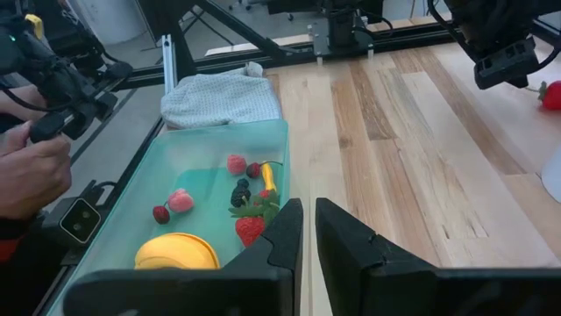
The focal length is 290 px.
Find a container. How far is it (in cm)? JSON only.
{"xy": [186, 158], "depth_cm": 42.1}
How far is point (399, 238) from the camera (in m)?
0.29
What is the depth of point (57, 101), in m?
0.32
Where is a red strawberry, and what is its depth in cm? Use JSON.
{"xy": [250, 225], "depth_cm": 25.6}
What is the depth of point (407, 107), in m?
0.46
